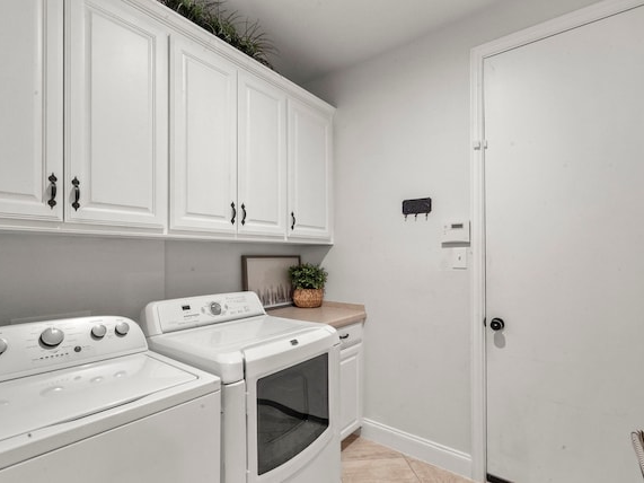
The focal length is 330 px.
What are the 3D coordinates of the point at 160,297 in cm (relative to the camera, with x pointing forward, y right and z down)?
(177, -88, 30)

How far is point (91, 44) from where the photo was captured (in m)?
1.23

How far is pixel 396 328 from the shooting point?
2259 millimetres

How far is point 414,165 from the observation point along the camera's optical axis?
2.21m

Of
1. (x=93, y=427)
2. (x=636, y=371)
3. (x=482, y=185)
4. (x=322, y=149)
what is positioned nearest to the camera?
(x=93, y=427)

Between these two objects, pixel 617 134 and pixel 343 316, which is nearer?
pixel 617 134

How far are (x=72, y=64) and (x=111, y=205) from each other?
1.70 ft

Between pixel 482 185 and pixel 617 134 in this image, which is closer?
pixel 617 134

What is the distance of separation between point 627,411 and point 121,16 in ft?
9.05

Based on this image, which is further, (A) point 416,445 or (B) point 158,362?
(A) point 416,445

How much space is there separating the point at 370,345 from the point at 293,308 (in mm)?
611

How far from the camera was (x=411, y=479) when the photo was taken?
1927mm

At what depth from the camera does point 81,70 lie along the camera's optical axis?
3.93 feet

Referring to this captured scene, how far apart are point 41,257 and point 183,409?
97 centimetres

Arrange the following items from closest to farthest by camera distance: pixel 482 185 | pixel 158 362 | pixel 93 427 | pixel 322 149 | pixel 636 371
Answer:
pixel 93 427 < pixel 158 362 < pixel 636 371 < pixel 482 185 < pixel 322 149

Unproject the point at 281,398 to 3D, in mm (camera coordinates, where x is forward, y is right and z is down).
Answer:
(1363, -170, 650)

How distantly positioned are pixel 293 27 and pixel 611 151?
183 cm

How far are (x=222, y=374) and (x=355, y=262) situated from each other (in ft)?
4.90

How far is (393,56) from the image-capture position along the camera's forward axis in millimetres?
2303

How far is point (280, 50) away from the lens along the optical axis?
7.55ft

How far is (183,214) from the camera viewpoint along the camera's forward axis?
5.03 feet

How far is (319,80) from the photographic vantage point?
270 cm

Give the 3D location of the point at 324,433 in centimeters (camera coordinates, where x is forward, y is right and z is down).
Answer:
(156, 1, 91)
